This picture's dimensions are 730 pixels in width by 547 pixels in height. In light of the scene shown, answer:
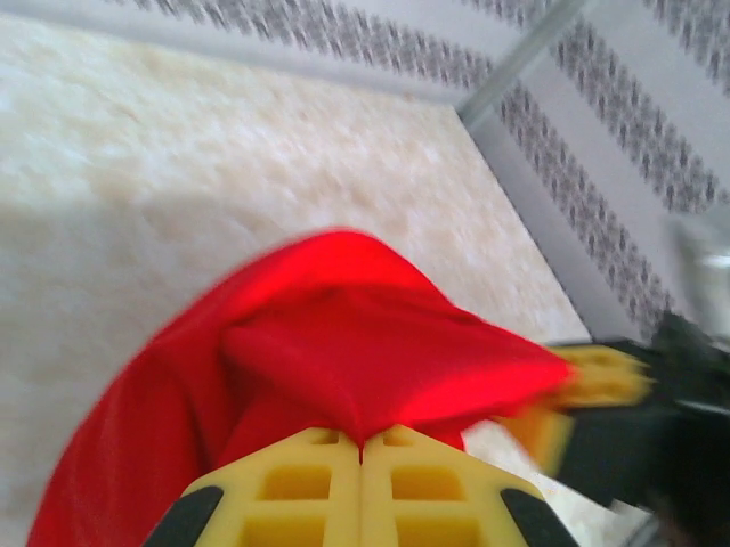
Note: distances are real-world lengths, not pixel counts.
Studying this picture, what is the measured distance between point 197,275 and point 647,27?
0.718 m

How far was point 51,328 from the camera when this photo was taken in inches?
12.39

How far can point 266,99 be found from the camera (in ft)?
1.863

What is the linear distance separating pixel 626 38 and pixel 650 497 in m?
0.725

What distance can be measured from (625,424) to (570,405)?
2.0cm

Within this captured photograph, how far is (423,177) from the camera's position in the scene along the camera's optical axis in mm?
672

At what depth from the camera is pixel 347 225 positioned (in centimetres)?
53.0

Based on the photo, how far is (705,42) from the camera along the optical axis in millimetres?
600

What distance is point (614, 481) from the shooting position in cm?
18.4

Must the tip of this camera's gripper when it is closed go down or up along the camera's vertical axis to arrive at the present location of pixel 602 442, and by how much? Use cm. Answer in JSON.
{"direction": "down", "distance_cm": 3.2}

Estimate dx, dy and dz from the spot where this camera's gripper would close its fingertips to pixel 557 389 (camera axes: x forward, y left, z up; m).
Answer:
(0.094, -0.083, -0.013)

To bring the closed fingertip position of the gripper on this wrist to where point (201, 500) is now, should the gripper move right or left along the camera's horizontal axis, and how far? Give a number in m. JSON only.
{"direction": "left", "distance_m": 0.022}

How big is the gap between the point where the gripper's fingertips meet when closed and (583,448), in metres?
0.132

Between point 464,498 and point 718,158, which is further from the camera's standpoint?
point 718,158

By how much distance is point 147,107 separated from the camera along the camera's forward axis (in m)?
0.461

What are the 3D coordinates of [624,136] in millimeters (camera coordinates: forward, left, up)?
(689, -414, 219)

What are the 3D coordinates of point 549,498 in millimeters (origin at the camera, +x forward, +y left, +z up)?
(477, -206, -238)

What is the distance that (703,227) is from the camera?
16.6 centimetres

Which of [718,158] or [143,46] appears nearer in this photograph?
[143,46]

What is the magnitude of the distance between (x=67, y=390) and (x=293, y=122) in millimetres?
405

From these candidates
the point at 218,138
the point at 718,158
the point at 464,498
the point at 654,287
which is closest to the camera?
the point at 464,498

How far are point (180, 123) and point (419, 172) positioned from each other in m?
0.342

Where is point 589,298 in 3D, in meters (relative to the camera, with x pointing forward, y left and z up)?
(0.756, -0.393, -0.035)

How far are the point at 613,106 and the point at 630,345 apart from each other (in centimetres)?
63.7

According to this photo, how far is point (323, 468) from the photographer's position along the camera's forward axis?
0.072 meters

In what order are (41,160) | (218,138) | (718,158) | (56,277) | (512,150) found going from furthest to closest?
(512,150) → (718,158) → (218,138) → (41,160) → (56,277)

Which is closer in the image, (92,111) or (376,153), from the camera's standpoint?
(92,111)
